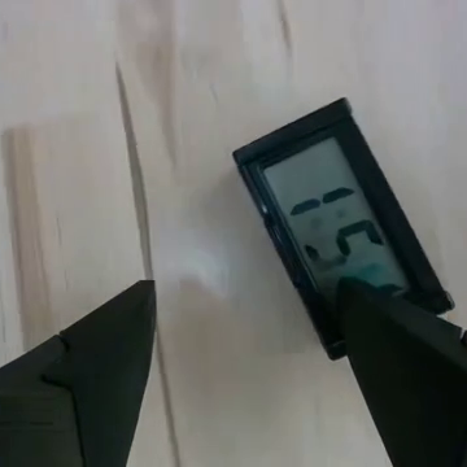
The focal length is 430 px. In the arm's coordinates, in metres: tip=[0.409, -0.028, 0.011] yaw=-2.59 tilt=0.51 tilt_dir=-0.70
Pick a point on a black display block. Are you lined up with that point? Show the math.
Black display block: at (343, 221)
Spot straight below the gripper: (265, 300)
Gap right in the picture ≈ 0.022 m
Gap up in the picture ≈ 0.022 m
Picture right, in the arm's axes = (cos(yaw), sin(yaw)) = (cos(-2.59), sin(-2.59)) = (-0.852, -0.524)
Picture up, in the arm's axes = (-sin(yaw), cos(yaw)) = (0.524, -0.852)
Move = gap right × picture right + gap up × picture up = 0.022 × (-0.852, -0.524) + 0.022 × (0.524, -0.852) = (-0.007, -0.030) m
Target = tip + move = (0.409, -0.028) + (-0.007, -0.030) = (0.402, -0.058) m
Length of the move = √((-0.007)² + (-0.030)²) = 0.031 m
Lined up (within 0.02 m)? 0.031 ≥ 0.02, so no
